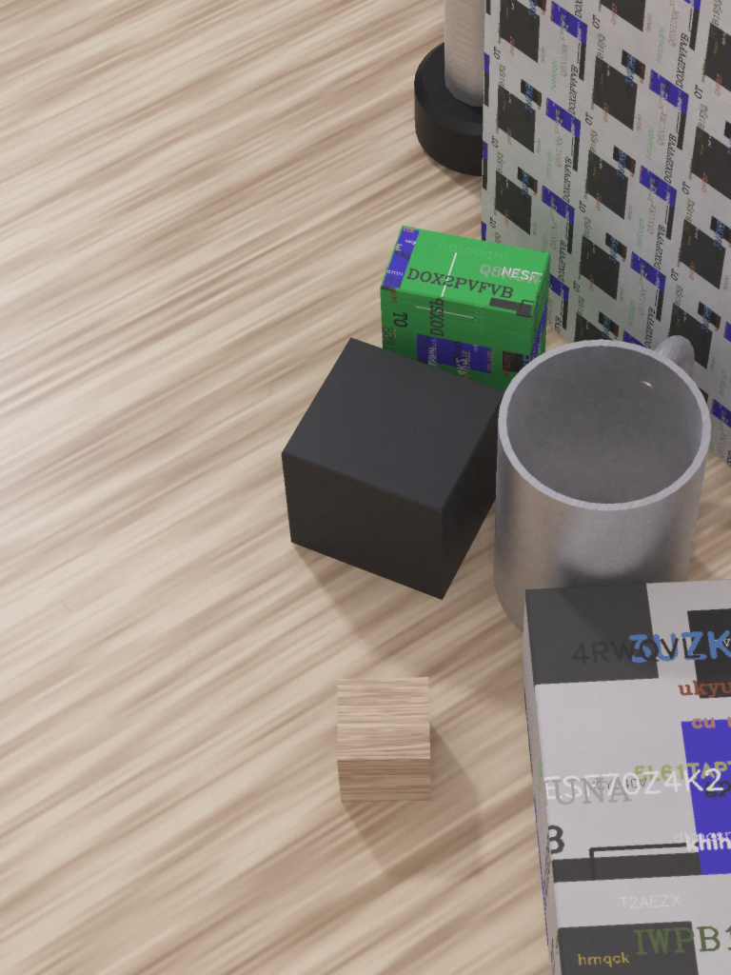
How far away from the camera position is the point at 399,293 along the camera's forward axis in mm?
869

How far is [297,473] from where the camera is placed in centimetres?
85.9

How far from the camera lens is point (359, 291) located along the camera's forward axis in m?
0.982

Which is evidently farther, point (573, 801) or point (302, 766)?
point (302, 766)

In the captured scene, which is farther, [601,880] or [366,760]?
[366,760]

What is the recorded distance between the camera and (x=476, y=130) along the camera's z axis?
992 mm

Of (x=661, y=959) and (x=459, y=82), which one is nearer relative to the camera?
(x=661, y=959)

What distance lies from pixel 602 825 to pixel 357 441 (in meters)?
0.186

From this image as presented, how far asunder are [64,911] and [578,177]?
353 mm

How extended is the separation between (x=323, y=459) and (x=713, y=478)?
0.178 meters

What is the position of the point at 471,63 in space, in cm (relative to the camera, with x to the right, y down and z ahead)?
(4.8, -19.1, 97.5)

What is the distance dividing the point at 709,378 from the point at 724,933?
249mm

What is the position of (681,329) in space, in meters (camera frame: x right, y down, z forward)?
(0.129, -0.064, 0.884)

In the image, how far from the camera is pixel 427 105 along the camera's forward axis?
1001 mm

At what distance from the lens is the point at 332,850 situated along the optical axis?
826 millimetres

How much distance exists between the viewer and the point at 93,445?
36.93 inches

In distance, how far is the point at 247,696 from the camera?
865mm

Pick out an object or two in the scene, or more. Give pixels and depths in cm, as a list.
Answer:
- block [384, 739]: 81.3 cm
- box [393, 467]: 84.5 cm
